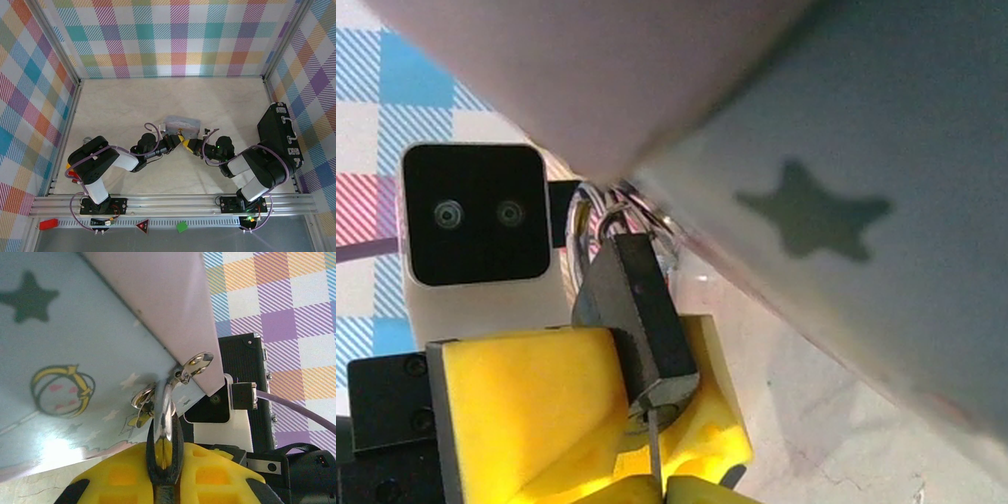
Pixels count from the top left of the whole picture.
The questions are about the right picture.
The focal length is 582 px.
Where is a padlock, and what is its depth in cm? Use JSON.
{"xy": [641, 321], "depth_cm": 9.0}
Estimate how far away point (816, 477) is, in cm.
26.7
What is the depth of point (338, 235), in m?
0.700
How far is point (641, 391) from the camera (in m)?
0.089
